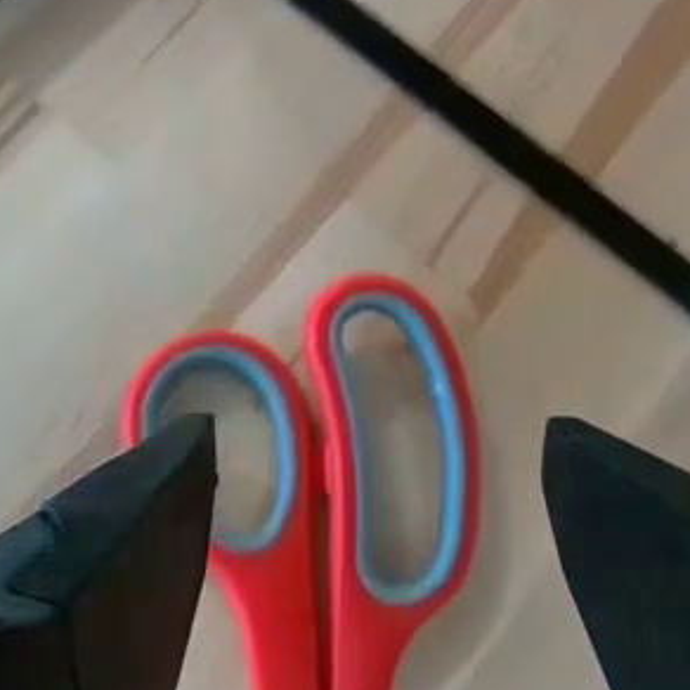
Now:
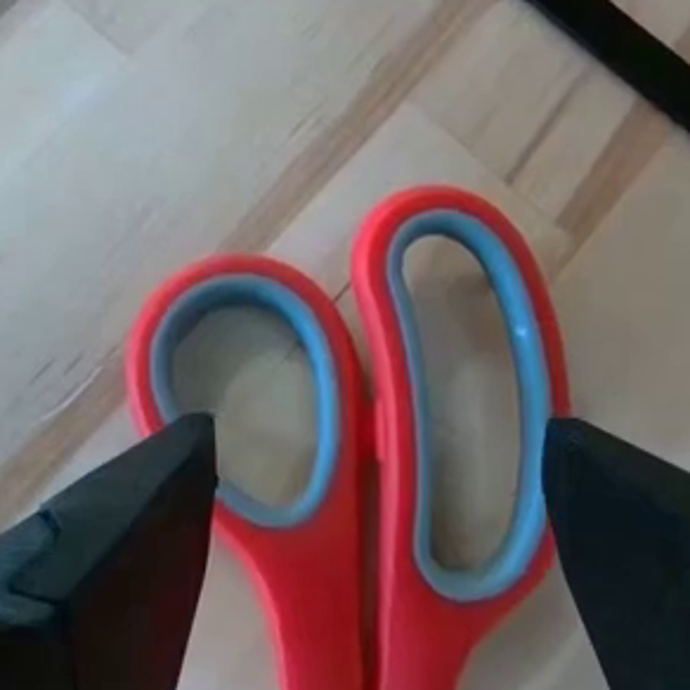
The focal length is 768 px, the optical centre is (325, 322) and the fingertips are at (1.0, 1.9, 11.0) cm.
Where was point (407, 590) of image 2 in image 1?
[352, 599]
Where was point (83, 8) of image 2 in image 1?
[80, 127]
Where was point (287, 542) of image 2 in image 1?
[255, 564]
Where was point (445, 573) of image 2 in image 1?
[382, 583]
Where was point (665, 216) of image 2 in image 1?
[556, 290]
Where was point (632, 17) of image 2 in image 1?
[524, 131]
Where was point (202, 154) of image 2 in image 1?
[178, 247]
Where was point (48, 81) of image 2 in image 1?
[51, 188]
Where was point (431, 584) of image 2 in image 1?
[371, 593]
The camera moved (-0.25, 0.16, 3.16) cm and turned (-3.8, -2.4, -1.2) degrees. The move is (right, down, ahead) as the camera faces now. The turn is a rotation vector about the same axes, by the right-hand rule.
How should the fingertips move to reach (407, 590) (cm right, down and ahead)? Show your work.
In image 1: (352, 599)
Lens distortion: small
Without the rotation = (352, 599) rotated by (3.8, 2.4, 1.2) degrees = (378, 544)
Shift in y = 544 − 590 = -46 px
Pixels from centre = 544 − 322 = 222 px
Depth = (focal length × move down − pixels from centre × move ahead) ÷ shift = (768 × 0.16 − 222 × 3.16) ÷ (-46) = (122.88 − 701.52) ÷ (-46) = -578.64 ÷ (-46) = 12.6 cm
Right of the camera = (x − centre x) × depth ÷ focal length = (407 − 325) × 12.6 ÷ 768 = 1.3 cm
Down from the camera = (y − centre y) × depth ÷ focal length = (590 − 322) × 12.6 ÷ 768 = 4.4 cm
Offset = (right, down, depth) − fingertips = (1.3, 4.4, 12.6) − (1.0, 1.9, 11.0) = (0.3, 2.5, 1.6) cm
Between the fingers? no
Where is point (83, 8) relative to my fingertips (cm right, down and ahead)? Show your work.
In image 1: (80, 127)
Lens distortion: small
Without the rotation = (80, 127) rotated by (3.8, 2.4, 1.2) degrees = (115, 70)
Shift in y = 70 − 8 = 62 px
Pixels from centre = 70 − 322 = -252 px
Depth = (focal length × move down − pixels from centre × move ahead) ÷ shift = (768 × 0.16 − (-252) × 3.16) ÷ 62 = (122.88 − (-796.32)) ÷ 62 = 919.2 ÷ 62 = 14.8 cm
Right of the camera = (x − centre x) × depth ÷ focal length = (83 − 325) × 14.8 ÷ 768 = -4.7 cm
Down from the camera = (y − centre y) × depth ÷ focal length = (8 − 322) × 14.8 ÷ 768 = -6.1 cm
Offset = (right, down, depth) − fingertips = (-4.7, -6.1, 14.8) − (1.0, 1.9, 11.0) = (-5.7, -8.0, 3.8) cm
Between the fingers? no
